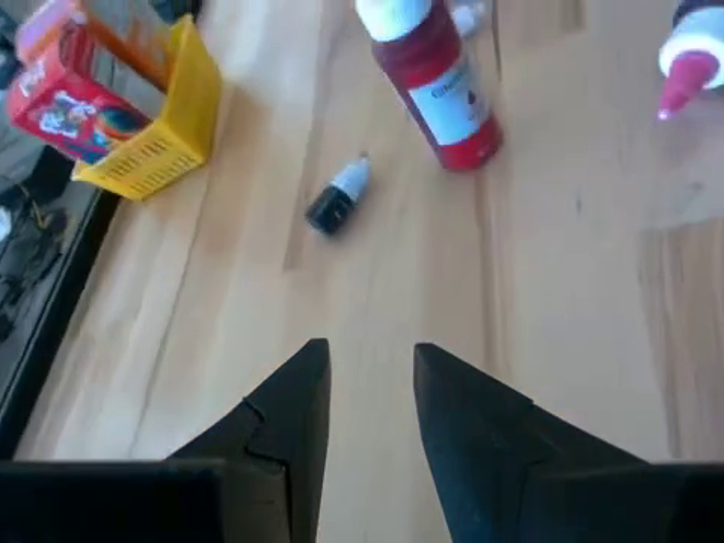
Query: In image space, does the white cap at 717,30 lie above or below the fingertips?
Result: above
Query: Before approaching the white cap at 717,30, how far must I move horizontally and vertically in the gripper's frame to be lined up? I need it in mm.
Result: right 130 mm, up 79 mm
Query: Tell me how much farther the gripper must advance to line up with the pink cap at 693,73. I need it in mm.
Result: 97 mm
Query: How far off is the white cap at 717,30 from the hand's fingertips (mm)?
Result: 180 mm
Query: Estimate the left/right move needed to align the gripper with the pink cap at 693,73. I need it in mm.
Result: right 125 mm
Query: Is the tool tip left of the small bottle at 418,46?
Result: yes
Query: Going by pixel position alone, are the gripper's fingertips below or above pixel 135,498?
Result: above
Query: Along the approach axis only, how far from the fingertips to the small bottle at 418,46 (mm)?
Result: 116 mm
